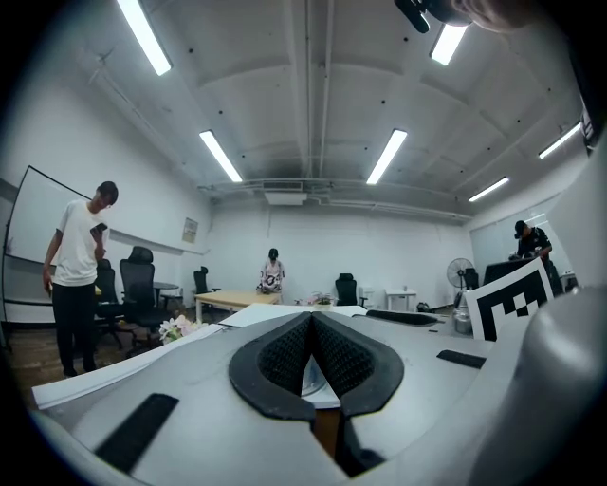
**Question:** Measure the straight-line distance from the spot at pixel (324, 140) to the spot at pixel (266, 177). Report lengths in metres. Roughly is fine.
**Answer:** 1.8 m

**Question:** From where this photo was taken, how far away is the spot at pixel (302, 243) in metres? Roughly is fine.
**Answer:** 3.6 m

**Question:** Straight-line distance, the spot at pixel (409, 203) to the spot at pixel (302, 243) in metres? Roughly is fine.
**Answer:** 3.5 m

**Question:** Work out how far the spot at pixel (415, 245) is from the camera's viewpoint. Report lengths in metres. Roughly is fine.
**Answer:** 3.5 m

**Question:** Say the depth of the spot at pixel (409, 203). Report lengths in metres. Roughly is fine.
**Answer:** 3.8 m

**Question:** the depth at the spot at pixel (266, 177) in metres? Roughly is fine.
**Answer:** 3.5 m

**Question:** How far away does the spot at pixel (386, 127) sit from the point where this was shot in metres? Roughly is fine.
**Answer:** 2.1 m

